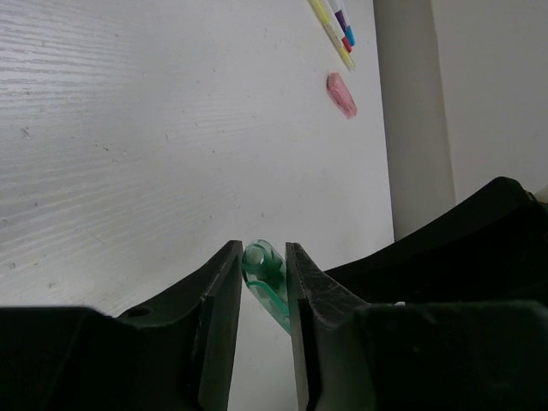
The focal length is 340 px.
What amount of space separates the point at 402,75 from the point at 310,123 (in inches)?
15.51

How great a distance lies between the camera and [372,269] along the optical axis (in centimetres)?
17.6

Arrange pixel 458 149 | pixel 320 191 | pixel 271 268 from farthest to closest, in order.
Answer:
pixel 458 149, pixel 320 191, pixel 271 268

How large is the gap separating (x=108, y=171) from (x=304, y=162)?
23.6cm

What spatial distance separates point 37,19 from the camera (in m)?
0.163

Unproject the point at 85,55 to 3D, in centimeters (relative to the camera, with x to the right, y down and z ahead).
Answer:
(-10.2, -8.1, 18.1)

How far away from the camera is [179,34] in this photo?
0.773ft

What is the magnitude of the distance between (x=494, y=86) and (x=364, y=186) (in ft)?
0.996

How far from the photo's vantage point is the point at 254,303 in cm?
30.7

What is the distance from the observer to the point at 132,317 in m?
0.071

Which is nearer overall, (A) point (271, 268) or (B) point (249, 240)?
(A) point (271, 268)

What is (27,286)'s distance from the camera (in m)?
0.158

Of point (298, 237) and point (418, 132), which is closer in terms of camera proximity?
point (298, 237)

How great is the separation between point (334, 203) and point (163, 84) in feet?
0.958

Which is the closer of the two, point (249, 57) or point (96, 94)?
point (96, 94)

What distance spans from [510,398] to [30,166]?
0.193m

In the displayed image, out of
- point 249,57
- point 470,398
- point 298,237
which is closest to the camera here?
point 470,398

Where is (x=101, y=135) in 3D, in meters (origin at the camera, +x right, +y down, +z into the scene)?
(-0.097, -0.040, 0.189)

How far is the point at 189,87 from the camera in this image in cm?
24.3

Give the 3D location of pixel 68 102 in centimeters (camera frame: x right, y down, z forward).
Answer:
(-10.7, -5.3, 17.4)

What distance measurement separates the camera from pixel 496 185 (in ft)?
0.512

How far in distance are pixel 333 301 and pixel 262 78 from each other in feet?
0.915

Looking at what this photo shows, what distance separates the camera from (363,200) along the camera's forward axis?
0.557 metres
